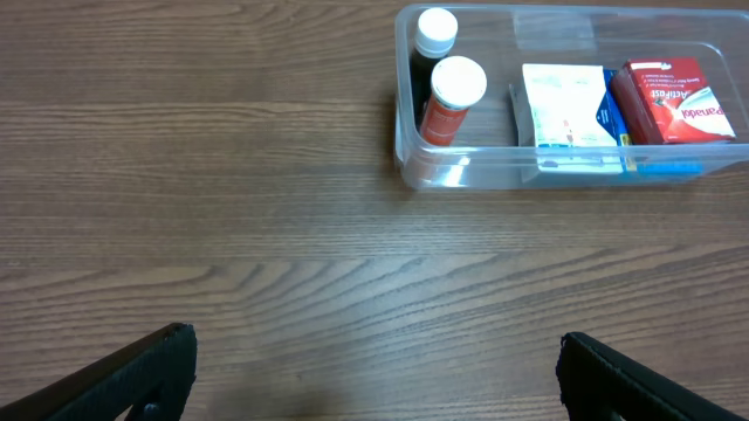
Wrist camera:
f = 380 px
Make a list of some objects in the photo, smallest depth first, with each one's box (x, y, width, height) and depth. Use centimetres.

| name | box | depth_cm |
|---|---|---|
| orange tube white cap | [419, 56, 68, 90] | 23.0 |
| clear plastic bin | [394, 4, 355, 185] | 26.9 |
| dark bottle white cap | [414, 8, 44, 50] | 27.1 |
| red medicine box | [611, 57, 124, 88] | 32.4 |
| white and blue packet | [510, 64, 125, 117] | 34.4 |

